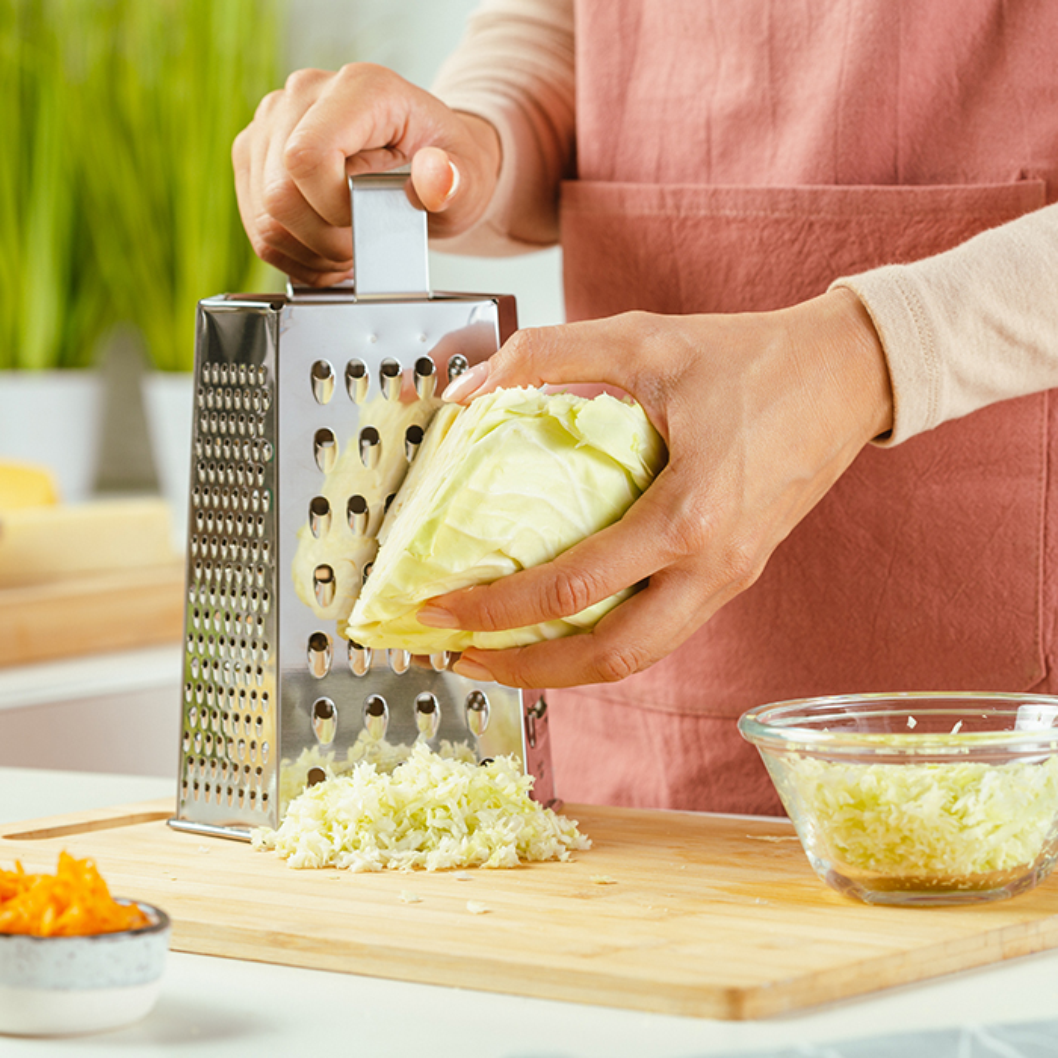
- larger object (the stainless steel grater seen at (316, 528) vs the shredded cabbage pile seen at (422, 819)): the stainless steel grater
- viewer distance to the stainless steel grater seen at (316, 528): 87.0 centimetres
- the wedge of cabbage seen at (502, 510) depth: 78.8 centimetres
